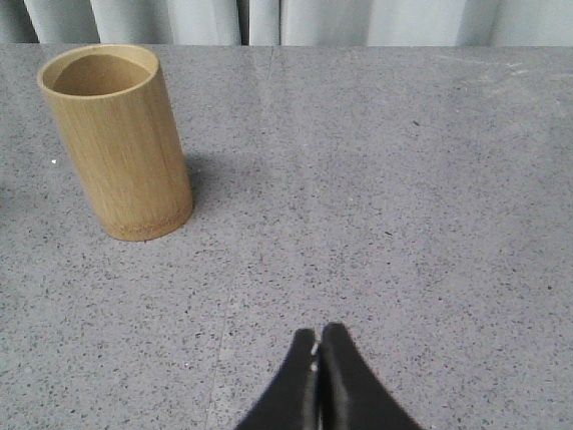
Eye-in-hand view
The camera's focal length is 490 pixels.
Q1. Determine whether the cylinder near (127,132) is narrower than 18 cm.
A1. yes

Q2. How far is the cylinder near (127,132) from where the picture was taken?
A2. 32.9 cm

